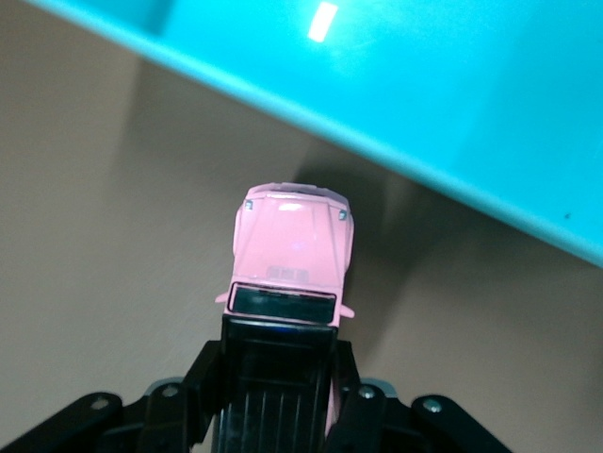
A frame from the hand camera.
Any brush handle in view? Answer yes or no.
no
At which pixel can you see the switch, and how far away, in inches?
This image doesn't seem to have a switch in it.
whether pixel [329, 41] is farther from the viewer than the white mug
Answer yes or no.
I can't tell, because I don't see any white mug.
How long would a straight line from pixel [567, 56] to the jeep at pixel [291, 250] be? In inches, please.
approximately 6.6 inches
